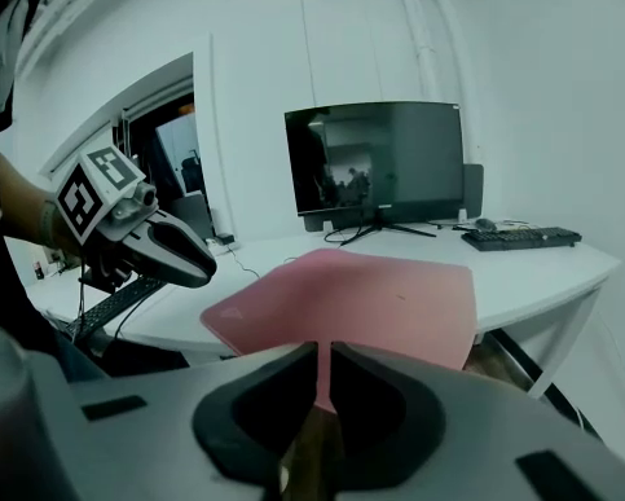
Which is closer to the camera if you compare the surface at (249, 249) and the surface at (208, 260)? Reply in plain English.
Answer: The surface at (208, 260) is nearer the lens.
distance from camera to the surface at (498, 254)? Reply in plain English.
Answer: Somewhere near 39.8 centimeters.
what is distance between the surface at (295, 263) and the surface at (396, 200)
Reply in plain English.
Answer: It comes to 40.8 centimeters.
